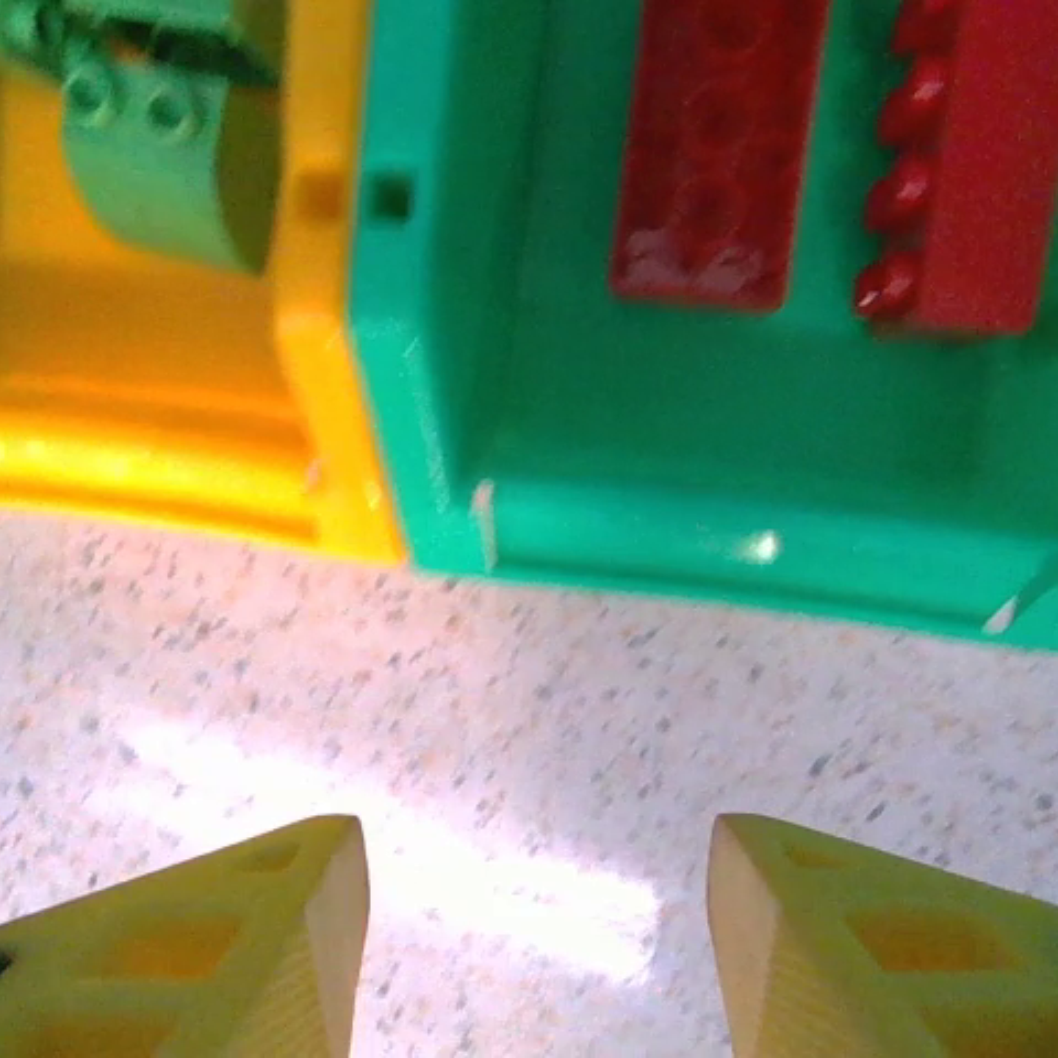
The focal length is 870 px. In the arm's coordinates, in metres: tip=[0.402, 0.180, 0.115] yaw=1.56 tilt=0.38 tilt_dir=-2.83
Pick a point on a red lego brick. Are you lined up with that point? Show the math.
Red lego brick: at (728, 67)
Spot straight below the gripper: (590, 648)
Offset right in the picture ≈ 0.026 m
Offset up in the picture ≈ 0.111 m
Picture right, in the arm's axes = (cos(yaw), sin(yaw)) = (cos(1.56), sin(1.56)) = (0.011, 1.000)
Picture up, in the arm's axes = (-sin(yaw), cos(yaw)) = (-1.000, 0.011)
Move = offset right * picture right + offset up * picture up = 0.026 * (0.011, 1.000) + 0.111 * (-1.000, 0.011) = (-0.111, 0.027) m
Target = tip + move = (0.402, 0.180) + (-0.111, 0.027) = (0.291, 0.207) m
Distance to move = sqrt((-0.111)^2 + 0.027^2) = 0.114 m
Lined up (within 0.02 m)? 0.114 >= 0.02, so no
